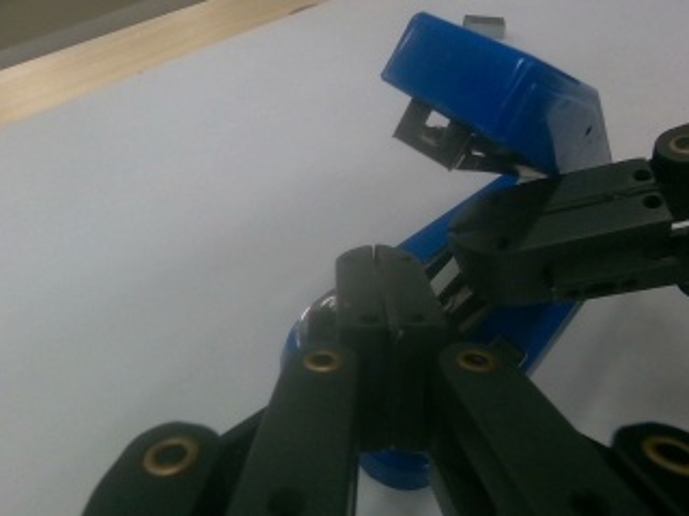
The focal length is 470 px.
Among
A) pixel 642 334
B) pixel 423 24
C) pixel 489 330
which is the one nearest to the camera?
pixel 423 24

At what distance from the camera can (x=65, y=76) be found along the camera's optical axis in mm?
280

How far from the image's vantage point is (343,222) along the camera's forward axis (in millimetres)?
180

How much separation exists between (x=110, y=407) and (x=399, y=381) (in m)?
0.102

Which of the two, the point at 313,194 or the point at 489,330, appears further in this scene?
the point at 313,194

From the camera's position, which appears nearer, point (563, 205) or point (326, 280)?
point (563, 205)

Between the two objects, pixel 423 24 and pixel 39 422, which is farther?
pixel 39 422

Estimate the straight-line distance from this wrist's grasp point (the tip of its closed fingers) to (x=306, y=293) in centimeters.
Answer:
4.8

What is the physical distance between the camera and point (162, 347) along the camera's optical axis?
5.62 inches

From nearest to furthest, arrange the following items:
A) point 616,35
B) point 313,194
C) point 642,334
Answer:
point 642,334 < point 313,194 < point 616,35

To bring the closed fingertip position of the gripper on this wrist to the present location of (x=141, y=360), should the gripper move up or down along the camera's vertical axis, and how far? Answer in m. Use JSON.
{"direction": "down", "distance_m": 0.024}

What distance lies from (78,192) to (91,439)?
10.5 centimetres

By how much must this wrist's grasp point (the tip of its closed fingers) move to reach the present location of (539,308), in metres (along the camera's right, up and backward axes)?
(0.053, -0.008, -0.029)

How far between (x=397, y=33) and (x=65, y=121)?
0.190 m

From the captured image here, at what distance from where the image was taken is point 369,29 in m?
0.283

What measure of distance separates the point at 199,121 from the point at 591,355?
0.613 ft

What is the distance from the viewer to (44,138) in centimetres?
20.5

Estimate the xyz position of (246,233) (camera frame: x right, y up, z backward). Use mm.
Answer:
(-37, 9, -174)

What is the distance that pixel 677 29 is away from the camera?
11.58 inches

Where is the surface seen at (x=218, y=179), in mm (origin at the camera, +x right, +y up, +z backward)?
(-53, 33, -193)

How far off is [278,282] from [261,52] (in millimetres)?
162

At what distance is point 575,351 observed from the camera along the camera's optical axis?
0.147 m

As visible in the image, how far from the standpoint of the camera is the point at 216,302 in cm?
15.4

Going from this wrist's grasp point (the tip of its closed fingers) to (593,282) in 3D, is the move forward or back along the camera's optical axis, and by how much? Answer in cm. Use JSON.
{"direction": "back", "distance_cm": 2.2}

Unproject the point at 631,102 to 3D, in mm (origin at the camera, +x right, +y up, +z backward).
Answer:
(146, 79, -241)

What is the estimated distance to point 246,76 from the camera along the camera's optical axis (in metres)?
0.244

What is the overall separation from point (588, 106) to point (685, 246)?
3.5cm
